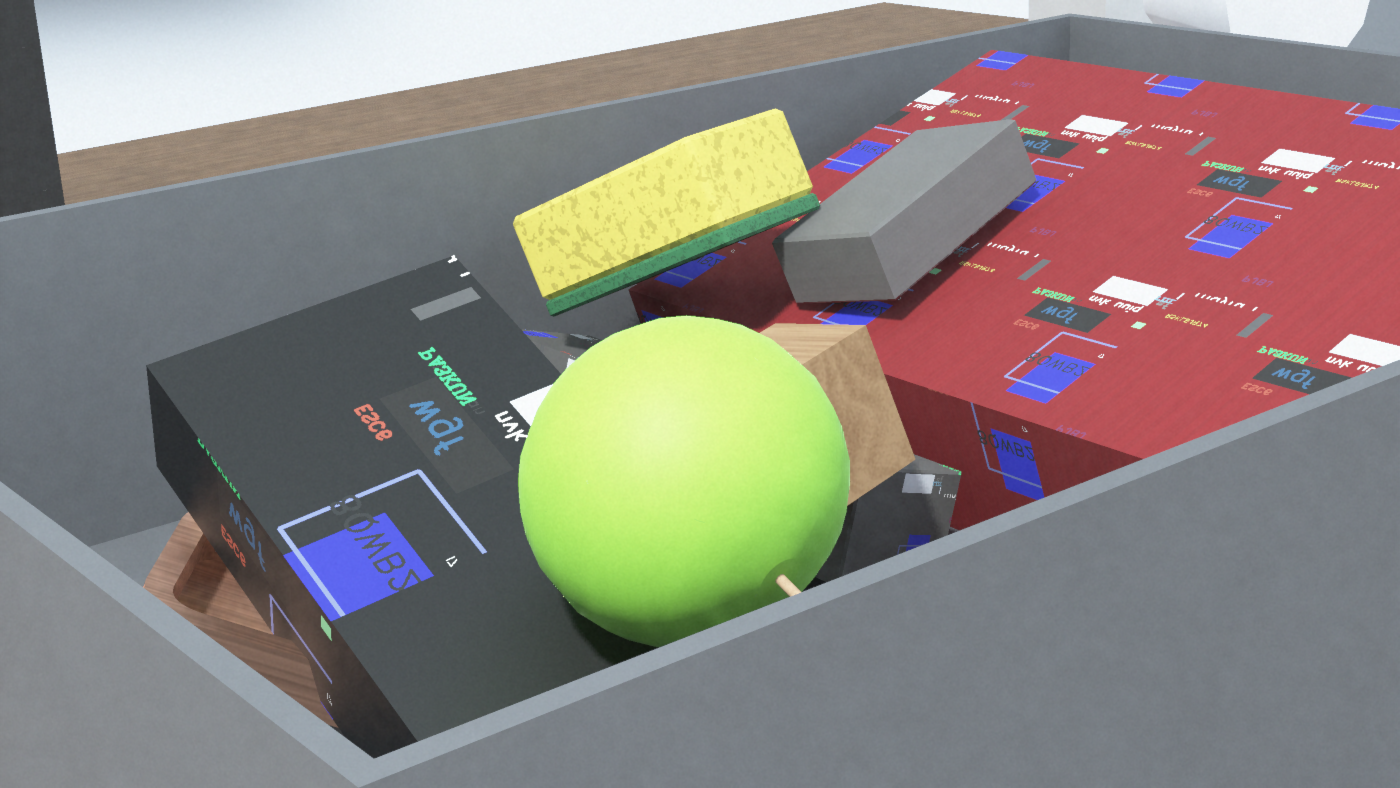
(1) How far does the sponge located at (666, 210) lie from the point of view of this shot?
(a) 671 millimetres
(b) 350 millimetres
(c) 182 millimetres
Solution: a
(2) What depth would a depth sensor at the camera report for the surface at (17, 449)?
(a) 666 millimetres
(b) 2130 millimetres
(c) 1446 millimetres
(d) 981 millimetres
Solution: a
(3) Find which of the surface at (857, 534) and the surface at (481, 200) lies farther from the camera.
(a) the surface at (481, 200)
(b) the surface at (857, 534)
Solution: a
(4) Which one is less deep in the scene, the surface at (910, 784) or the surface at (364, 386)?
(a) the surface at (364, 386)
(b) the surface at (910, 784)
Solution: b
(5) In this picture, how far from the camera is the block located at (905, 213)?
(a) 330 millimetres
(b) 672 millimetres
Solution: b
